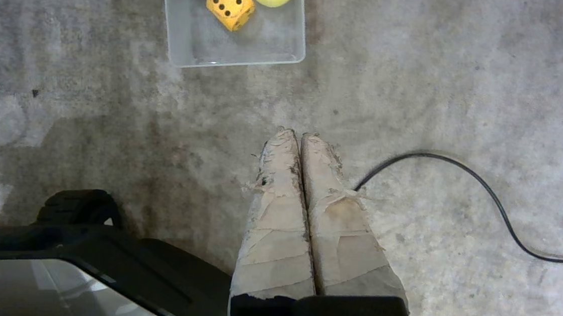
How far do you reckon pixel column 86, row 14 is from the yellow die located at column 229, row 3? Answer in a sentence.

As the crow flies, pixel column 86, row 14 to the yellow die located at column 229, row 3 is 24 cm.

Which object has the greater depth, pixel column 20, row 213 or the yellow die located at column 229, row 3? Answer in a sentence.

Of pixel column 20, row 213 and the yellow die located at column 229, row 3, the more distant from the viewpoint is pixel column 20, row 213.

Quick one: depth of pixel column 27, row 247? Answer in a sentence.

Along the camera's viewing axis, pixel column 27, row 247 is 34 cm out.

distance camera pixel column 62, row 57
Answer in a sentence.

The z-distance from the camera to pixel column 62, row 57 is 50 cm.

